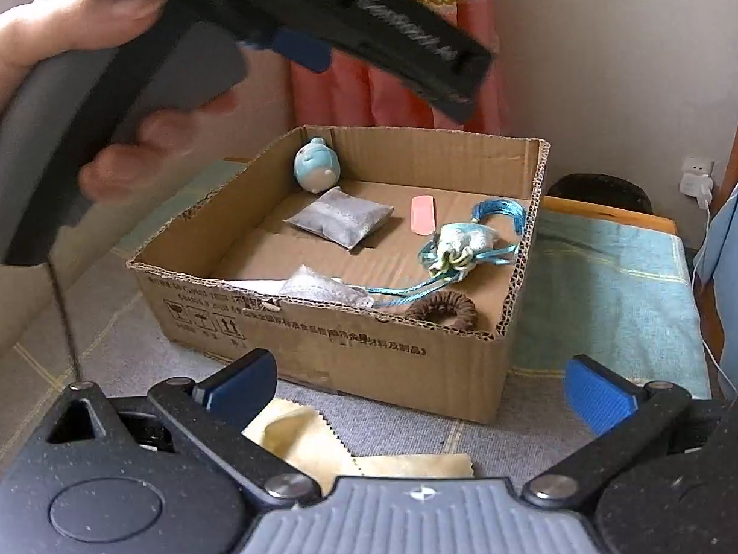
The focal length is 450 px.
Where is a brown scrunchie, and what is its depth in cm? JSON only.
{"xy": [439, 305], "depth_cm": 29.3}
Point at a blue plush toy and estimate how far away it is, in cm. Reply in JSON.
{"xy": [315, 163], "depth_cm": 42.0}
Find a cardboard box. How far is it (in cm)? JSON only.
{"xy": [375, 353], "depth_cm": 22.9}
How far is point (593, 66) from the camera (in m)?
0.959
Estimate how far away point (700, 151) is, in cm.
98.8
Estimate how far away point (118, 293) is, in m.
0.353
